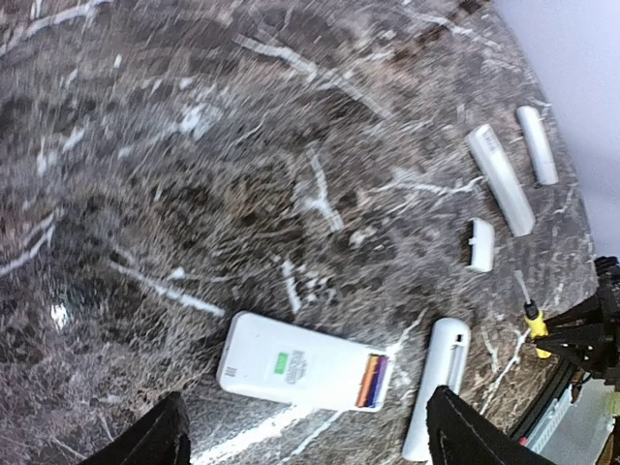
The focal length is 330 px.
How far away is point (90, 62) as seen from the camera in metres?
0.200

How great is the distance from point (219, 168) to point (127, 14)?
169 millimetres

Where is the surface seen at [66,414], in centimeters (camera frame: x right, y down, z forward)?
(-15.8, 12.1, 16.1)

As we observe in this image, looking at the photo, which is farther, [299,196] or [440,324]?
[440,324]

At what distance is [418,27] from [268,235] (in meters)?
0.355

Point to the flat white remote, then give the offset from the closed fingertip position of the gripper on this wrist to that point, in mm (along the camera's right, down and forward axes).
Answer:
(291, 362), offset (-10, 34, 122)

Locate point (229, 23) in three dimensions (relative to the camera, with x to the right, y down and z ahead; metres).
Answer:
(-0.066, -0.189, 0.254)

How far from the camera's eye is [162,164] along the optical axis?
0.216 metres

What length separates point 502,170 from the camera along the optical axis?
35.1cm

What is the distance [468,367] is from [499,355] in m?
0.064

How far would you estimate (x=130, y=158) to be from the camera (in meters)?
0.207

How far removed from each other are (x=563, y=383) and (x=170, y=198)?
2.098ft

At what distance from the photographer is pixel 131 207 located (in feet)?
0.668

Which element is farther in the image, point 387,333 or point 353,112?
point 353,112

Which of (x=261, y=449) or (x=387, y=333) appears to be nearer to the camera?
(x=261, y=449)

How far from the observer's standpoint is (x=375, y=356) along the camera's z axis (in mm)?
246

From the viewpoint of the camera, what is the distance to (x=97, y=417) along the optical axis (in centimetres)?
17.0

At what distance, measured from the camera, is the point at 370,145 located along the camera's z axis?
29.3 cm
